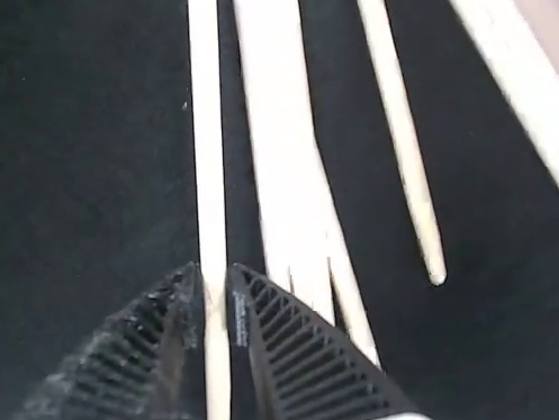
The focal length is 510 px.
Can you tell how far the spot at pixel (x=164, y=311) is from the camera, in mm?
Answer: 114
Distance of the spot at pixel (x=292, y=85) from the lens, in mm?
Answer: 144
closest to cam between the spot at pixel (x=272, y=15) and the spot at pixel (x=444, y=375)?
Answer: spot at pixel (x=272, y=15)
Which is nearer in depth, the spot at pixel (x=316, y=71) or the spot at pixel (x=502, y=392)?
Answer: spot at pixel (x=316, y=71)
